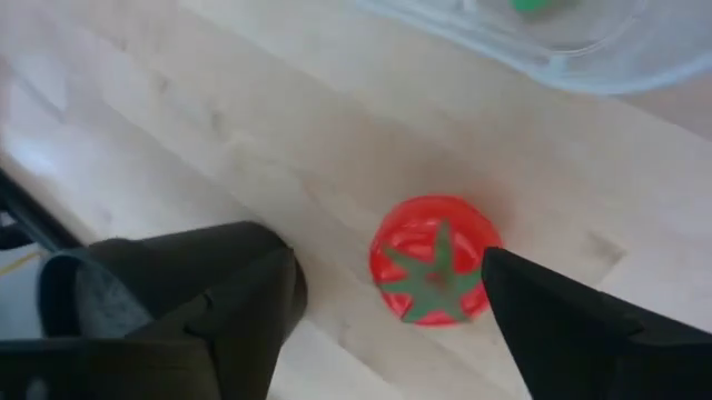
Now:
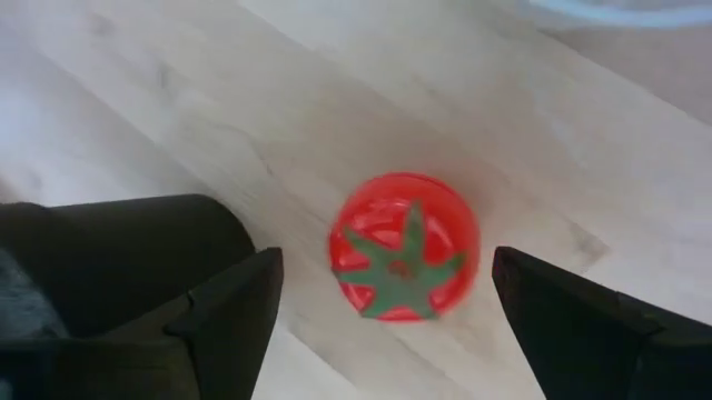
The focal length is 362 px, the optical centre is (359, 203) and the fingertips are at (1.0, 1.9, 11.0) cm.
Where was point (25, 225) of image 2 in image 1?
[125, 256]
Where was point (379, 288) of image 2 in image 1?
[417, 296]
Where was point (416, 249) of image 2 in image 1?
[447, 261]
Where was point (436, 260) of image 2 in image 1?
[464, 270]
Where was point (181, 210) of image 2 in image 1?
[233, 236]
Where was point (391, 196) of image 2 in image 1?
[421, 216]
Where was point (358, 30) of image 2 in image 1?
[381, 75]
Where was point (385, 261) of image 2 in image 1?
[420, 272]
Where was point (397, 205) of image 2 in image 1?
[428, 223]
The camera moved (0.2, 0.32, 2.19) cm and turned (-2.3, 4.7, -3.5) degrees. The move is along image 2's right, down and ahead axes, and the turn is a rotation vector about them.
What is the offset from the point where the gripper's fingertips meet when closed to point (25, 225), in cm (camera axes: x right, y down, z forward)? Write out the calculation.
Match in image 1: (125, 256)
Lens distortion: small
With the camera's turn undone = (125, 256) rotated by (2.3, -4.7, 3.5) degrees = (79, 228)
Parallax in x = 79 - 25 = 54 px
Pixels from centre = 79 - 359 = -280 px
Depth = (focal length * move right - pixels from centre * move ahead) / parallax = (362 * 0.2 - (-280) * 2.19) / 54 = (72.4 - (-613.2)) / 54 = 685.6 / 54 = 12.7 cm
Right of the camera: about -11.9 cm
Down from the camera: about 0.8 cm
Offset = (right, down, depth) - fingertips = (-11.9, 0.8, 12.7) - (1.0, 1.9, 11.0) = (-12.9, -1.1, 1.7) cm
Between the fingers? no
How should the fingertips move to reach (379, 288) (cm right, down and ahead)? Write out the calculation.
Match in image 1: (417, 296)
Lens distortion: small
With the camera's turn undone = (417, 296) rotated by (2.3, -4.7, 3.5) degrees = (381, 282)
Parallax in y = 282 - 288 = -6 px, too small to triangulate
Depth by eye: about 12.1 cm
Right of the camera = (x - centre x) * depth / focal length = (379 - 359) * 12.1 / 362 = 0.7 cm
Down from the camera = (y - centre y) * depth / focal length = (288 - 203) * 12.1 / 362 = 2.8 cm
Offset = (right, down, depth) - fingertips = (0.7, 2.8, 12.1) - (1.0, 1.9, 11.0) = (-0.3, 0.9, 1.1) cm
Between the fingers? maybe
